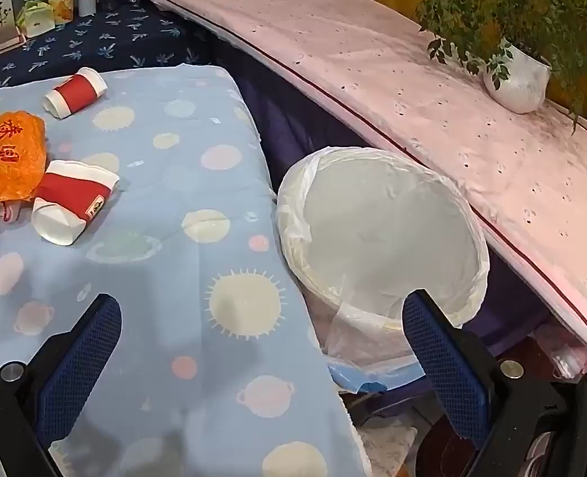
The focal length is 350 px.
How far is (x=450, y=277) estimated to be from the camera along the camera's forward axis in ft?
1.359

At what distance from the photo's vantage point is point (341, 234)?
0.526 m

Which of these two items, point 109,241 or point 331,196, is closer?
point 109,241

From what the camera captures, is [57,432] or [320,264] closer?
[57,432]

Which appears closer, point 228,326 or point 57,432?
point 57,432

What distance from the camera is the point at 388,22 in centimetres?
87.2

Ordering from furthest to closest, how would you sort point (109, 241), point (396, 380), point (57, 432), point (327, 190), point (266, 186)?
point (327, 190)
point (266, 186)
point (396, 380)
point (109, 241)
point (57, 432)

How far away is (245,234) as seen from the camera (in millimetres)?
341

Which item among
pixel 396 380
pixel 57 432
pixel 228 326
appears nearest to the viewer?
pixel 57 432

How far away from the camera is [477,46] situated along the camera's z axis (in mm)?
595

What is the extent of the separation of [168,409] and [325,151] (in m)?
0.326

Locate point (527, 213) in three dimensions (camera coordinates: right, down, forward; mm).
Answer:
(323, -25, 403)

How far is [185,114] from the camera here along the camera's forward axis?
450 mm

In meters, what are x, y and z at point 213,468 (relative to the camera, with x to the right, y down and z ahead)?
(-0.053, 0.168, 0.208)

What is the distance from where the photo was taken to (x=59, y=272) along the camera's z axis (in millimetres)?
272

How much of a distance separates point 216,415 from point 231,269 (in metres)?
0.132

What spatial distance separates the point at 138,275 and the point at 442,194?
370 millimetres

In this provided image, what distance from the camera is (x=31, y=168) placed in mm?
293

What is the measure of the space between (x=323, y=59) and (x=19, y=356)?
1.981ft

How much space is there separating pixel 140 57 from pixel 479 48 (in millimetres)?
797

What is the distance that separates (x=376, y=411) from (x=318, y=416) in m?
0.789

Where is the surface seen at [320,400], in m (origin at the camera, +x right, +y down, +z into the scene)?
(0.023, 0.129, 0.258)

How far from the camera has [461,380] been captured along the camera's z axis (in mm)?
75
